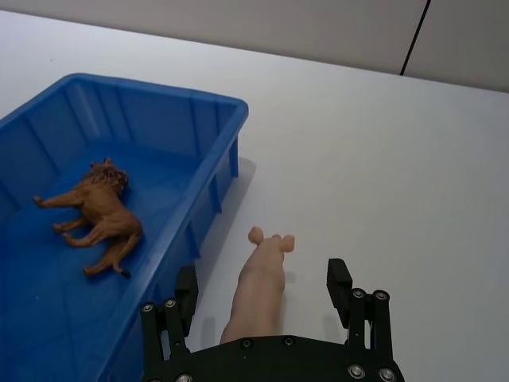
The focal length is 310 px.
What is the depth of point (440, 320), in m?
0.213
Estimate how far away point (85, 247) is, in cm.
24.3
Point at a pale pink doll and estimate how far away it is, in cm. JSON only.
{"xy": [262, 282], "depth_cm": 18.2}
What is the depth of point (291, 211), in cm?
27.8
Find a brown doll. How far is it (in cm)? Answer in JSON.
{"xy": [99, 215], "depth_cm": 24.1}
